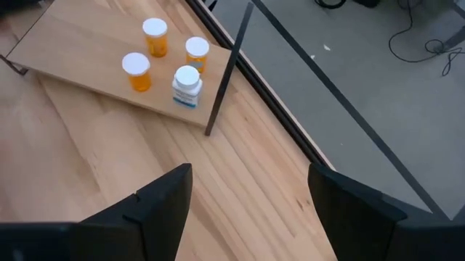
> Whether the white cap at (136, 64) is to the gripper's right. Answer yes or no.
no
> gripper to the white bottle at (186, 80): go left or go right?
That's left.
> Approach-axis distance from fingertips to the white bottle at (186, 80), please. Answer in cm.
Approximately 30.5 cm.
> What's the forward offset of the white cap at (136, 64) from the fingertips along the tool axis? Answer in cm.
About 32.8 cm along the axis.
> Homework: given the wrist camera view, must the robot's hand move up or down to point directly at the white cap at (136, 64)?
The answer is up.
